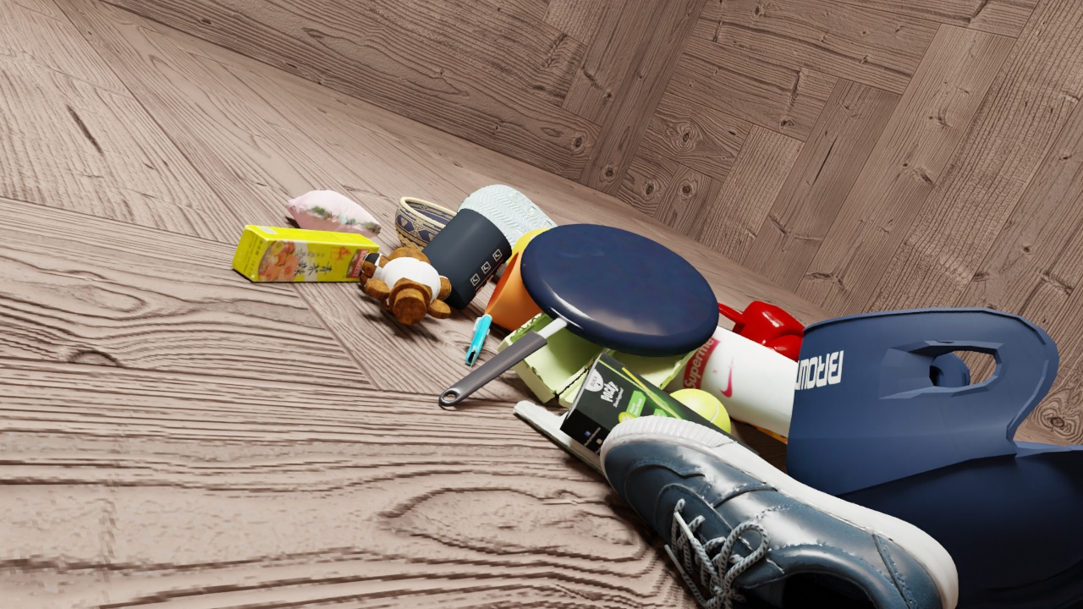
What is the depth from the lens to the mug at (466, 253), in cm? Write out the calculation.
Edges: (504, 236), (444, 301)
Actual size parallel to the image plane ≈ 9.2 cm
Size in pixels = √((504 − 444)² + (301 − 236)²) = 88 px
Focal length ≈ 780 px
Depth = focal length × actual size / size in pixels = 780 × 9.2 / 88 = 81.5 cm
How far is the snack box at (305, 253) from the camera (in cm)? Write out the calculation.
Edges: (240, 241), (377, 252)
Actual size parallel to the image plane ≈ 12.4 cm
Size in pixels = √((377 − 240)² + (252 − 241)²) = 137 px
Depth = focal length × actual size / size in pixels = 780 × 12.4 / 137 = 70.6 cm
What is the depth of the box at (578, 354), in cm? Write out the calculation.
Edges: (499, 343), (664, 386)
Actual size parallel to the image plane ≈ 15.7 cm
Size in pixels = √((664 − 499)² + (386 − 343)²) = 171 px
Depth = focal length × actual size / size in pixels = 780 × 15.7 / 171 = 71.6 cm
